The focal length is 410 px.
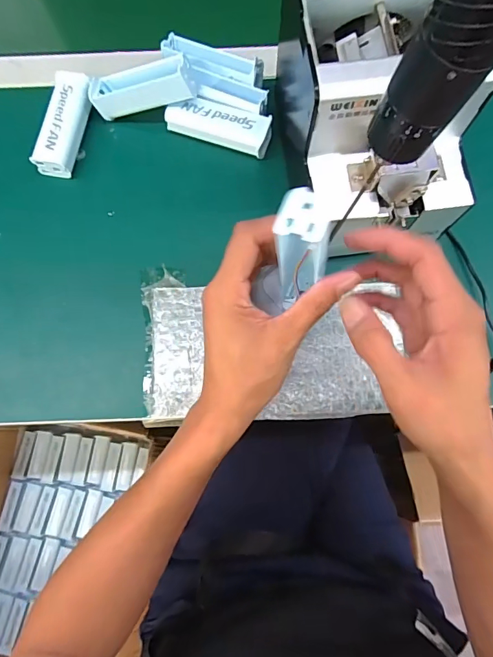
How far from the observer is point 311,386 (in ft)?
1.17

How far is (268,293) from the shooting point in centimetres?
32.8

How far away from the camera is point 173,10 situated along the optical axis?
2288 mm

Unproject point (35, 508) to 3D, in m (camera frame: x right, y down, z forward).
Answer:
(-0.455, 0.389, 0.890)

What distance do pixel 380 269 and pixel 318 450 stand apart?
0.819 feet

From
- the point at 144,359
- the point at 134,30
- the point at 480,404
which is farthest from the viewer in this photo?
the point at 134,30

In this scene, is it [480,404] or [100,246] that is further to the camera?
[100,246]

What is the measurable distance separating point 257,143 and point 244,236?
17.2cm

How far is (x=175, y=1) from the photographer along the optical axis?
7.446ft

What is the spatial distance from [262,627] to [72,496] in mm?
692

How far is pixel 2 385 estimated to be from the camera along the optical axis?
0.37 m

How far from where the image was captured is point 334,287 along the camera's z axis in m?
0.27

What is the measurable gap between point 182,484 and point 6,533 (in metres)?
0.81

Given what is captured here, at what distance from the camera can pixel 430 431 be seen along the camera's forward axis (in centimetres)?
23.4

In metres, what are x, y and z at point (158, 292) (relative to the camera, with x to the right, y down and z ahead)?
(-0.082, -0.033, 0.381)

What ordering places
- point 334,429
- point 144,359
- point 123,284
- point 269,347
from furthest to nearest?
point 334,429, point 123,284, point 144,359, point 269,347

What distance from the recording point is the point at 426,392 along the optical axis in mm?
227

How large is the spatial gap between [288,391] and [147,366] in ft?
0.42

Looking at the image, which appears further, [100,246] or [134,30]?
[134,30]

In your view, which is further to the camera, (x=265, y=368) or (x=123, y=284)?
(x=123, y=284)

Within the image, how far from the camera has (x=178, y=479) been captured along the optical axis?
0.969 ft

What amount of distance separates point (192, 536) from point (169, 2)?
107.47 inches

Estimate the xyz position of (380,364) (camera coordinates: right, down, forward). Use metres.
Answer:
(0.076, 0.020, 0.233)
